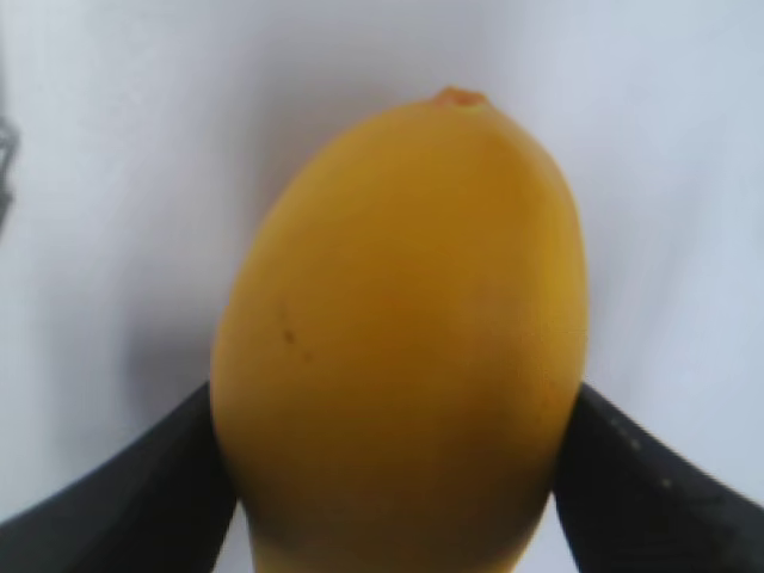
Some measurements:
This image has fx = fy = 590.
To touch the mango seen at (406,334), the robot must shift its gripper 0.1cm right, 3.8cm up and 2.7cm back.
